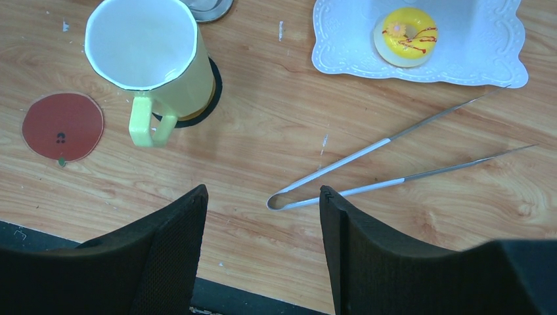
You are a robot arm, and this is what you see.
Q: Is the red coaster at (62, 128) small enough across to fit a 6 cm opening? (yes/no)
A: No.
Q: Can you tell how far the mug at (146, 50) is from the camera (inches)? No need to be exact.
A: 10 in.
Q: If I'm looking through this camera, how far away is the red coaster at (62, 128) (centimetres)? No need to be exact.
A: 31 cm.
